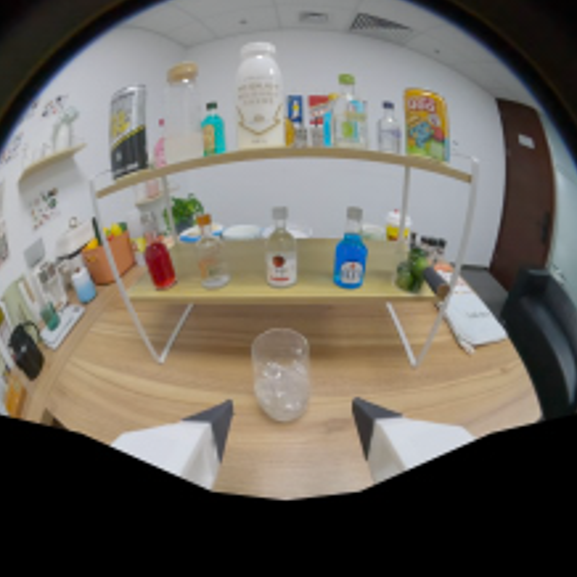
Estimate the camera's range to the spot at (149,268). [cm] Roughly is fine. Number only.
28
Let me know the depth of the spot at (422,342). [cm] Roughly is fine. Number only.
40
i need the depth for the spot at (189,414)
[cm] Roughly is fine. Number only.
29
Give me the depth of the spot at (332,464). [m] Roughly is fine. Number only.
0.23
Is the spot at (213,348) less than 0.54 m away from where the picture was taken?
yep
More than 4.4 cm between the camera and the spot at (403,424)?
yep
